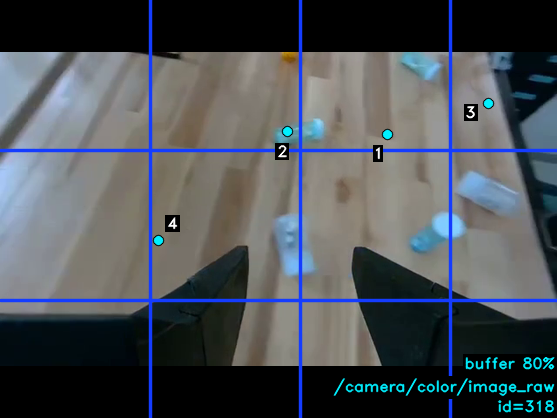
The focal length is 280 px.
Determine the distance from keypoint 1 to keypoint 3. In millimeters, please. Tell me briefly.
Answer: Roughly 199 mm in a straight line.
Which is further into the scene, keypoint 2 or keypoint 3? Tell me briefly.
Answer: The more distant is keypoint 3.
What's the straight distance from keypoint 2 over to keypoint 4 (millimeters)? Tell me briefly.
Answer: Around 208 mm.
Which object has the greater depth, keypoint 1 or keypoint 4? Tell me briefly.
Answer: The farther one is keypoint 1.
